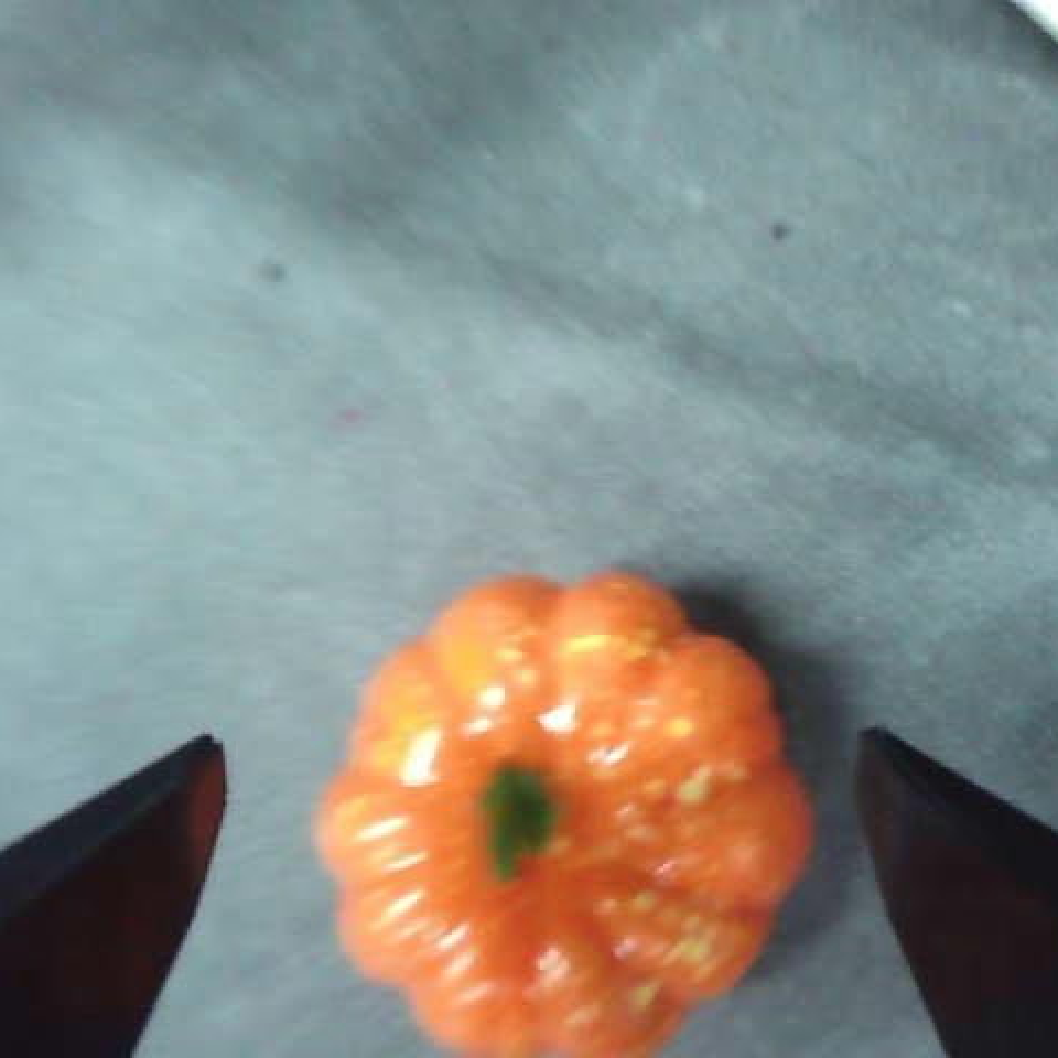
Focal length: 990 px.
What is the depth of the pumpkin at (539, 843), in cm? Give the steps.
Actual span ≈ 7.7 cm
Edges: (400, 993), (730, 641)
Apparent span = √((730 − 400)² + (993 − 641)²) = 482 px
Distance from the camera = focal length × actual span ÷ apparent span = 990 × 7.7 ÷ 482 = 15.8 cm
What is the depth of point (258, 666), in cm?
22.9
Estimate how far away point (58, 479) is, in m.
0.252
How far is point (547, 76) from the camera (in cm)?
24.6
